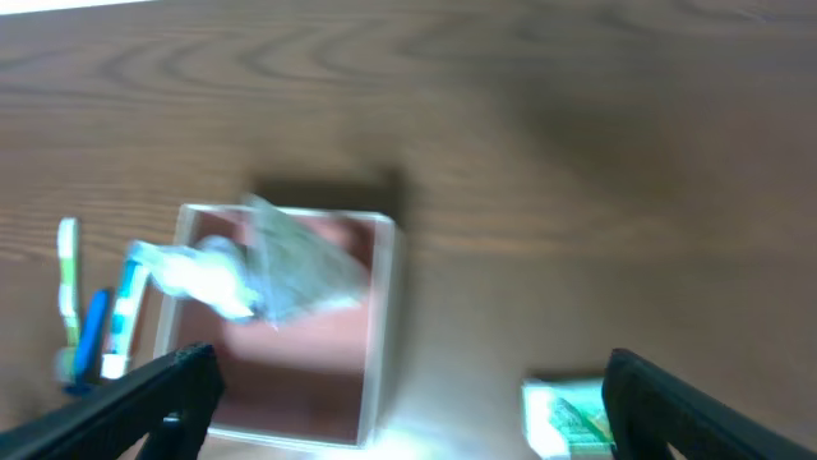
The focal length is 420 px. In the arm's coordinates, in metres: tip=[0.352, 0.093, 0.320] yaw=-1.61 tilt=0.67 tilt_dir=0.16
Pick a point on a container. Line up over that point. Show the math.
Container: pixel (301, 369)
Going straight down, the gripper lands at: (455, 336)
Error right in the picture: about -0.159 m
Error up in the picture: about -0.037 m
Picture right, in the arm's axes = (cos(yaw), sin(yaw)) = (cos(-1.61), sin(-1.61)) = (-0.039, -0.999)
Picture up, in the arm's axes = (-sin(yaw), cos(yaw)) = (0.999, -0.039)
Move = error right * picture right + error up * picture up = -0.159 * (-0.039, -0.999) + (-0.037) * (0.999, -0.039) = (-0.031, 0.160) m
Goal = tip + move = (0.352, 0.093) + (-0.031, 0.160) = (0.321, 0.253) m
Length of the move = sqrt((-0.031)^2 + 0.160^2) = 0.163 m
Lined up already (within 0.02 m)? 0.163 >= 0.02, so no
